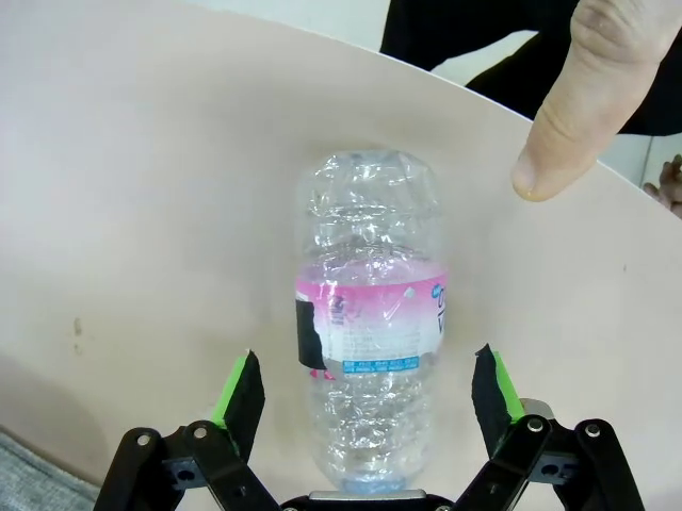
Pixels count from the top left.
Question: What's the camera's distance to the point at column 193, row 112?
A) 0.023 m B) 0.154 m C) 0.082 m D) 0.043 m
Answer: B

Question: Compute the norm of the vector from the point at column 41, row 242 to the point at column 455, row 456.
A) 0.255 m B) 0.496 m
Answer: A

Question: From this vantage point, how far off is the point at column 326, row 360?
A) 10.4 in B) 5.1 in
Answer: B

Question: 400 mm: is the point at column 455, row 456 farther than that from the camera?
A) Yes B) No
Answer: B

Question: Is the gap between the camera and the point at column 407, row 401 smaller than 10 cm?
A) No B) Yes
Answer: A

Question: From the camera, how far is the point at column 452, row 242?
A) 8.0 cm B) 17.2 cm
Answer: B

